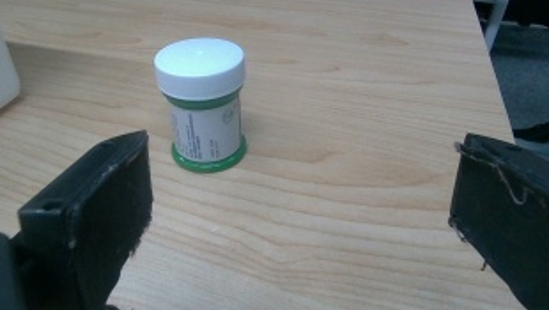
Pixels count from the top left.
which nearer pixel <413, 179> or pixel <94, 224> = pixel <94, 224>
which nearer pixel <123, 32> or the jar located at <201, 105> = jar located at <201, 105>
which nearer pixel <261, 220> or pixel <71, 217> = pixel <71, 217>
pixel <493, 257> depth from viewpoint (cm) = 8.5
pixel <503, 178> depth (cm) = 8.0
real distance the jar located at <201, 105> to pixel <493, 257> (cm) = 12.1
